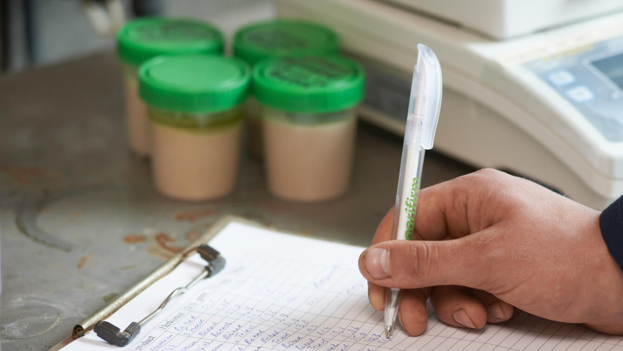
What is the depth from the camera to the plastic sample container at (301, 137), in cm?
132.2
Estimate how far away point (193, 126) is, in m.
1.313
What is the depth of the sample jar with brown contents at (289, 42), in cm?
138.7
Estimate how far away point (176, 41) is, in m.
1.374
